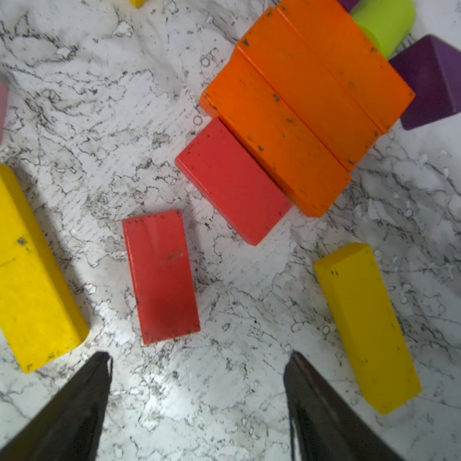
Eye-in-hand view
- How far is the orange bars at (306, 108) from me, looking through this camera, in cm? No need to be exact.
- Approx. 14 centimetres.
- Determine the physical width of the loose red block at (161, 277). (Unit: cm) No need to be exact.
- Approx. 3 centimetres.
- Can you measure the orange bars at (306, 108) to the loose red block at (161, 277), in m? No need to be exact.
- Approx. 0.11 metres.
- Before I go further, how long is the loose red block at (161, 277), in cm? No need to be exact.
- Approx. 6 centimetres.
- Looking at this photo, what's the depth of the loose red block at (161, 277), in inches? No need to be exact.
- Approx. 5 inches.
